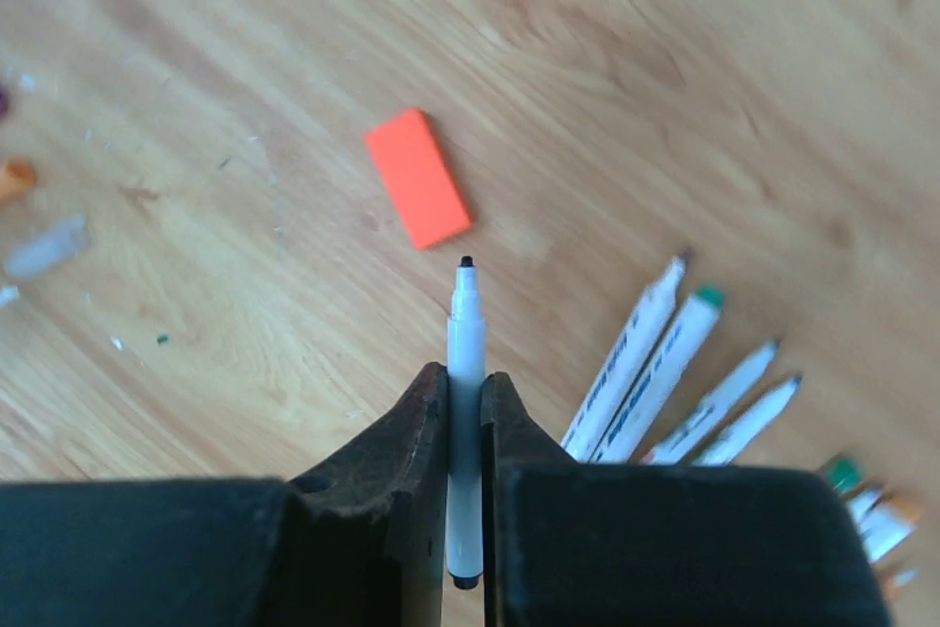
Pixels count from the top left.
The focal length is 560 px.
The orange block at 418,176 is positioned to the gripper's left.
Along the gripper's pointing direction, the orange block at 418,176 lies ahead of the fingertips by 0.096 m.
The distance from the fingertips to the bare pen at 466,314 is 0.023 m.
